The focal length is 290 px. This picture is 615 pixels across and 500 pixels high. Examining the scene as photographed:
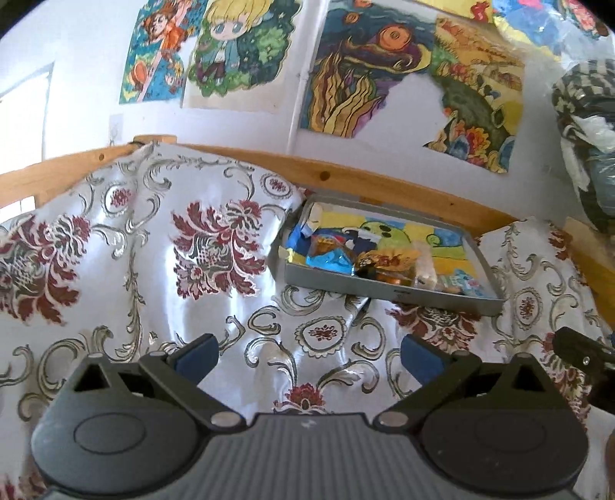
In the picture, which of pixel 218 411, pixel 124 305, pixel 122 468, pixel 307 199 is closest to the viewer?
pixel 122 468

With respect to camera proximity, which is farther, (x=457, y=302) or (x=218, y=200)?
(x=218, y=200)

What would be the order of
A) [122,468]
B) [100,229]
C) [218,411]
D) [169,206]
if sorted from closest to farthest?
[122,468] < [218,411] < [100,229] < [169,206]

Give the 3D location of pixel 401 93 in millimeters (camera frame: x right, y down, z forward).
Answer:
(209, -396, 542)

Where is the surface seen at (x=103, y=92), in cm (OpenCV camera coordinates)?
(-64.6, -54.6, 58.8)

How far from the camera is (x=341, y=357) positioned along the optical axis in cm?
31.2

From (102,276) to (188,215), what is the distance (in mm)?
157

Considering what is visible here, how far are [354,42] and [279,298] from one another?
588 millimetres

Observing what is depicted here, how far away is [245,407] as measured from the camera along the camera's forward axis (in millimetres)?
269

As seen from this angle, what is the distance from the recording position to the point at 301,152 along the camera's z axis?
2.064ft

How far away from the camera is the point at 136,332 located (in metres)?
0.27

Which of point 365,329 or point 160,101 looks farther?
point 160,101

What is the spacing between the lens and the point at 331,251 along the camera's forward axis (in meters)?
0.41

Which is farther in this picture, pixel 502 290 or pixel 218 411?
pixel 502 290

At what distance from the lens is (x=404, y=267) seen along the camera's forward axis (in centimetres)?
39.9

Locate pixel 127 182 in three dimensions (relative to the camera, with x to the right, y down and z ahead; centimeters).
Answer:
(-30.6, -14.2, 39.2)

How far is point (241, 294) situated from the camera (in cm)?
37.9

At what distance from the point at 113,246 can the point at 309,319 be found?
0.30 meters

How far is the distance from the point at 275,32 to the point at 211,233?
52.1 centimetres

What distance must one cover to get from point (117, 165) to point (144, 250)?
215mm

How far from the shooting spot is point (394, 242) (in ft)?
1.78

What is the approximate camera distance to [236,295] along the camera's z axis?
14.62 inches

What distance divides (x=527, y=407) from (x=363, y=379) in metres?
0.28
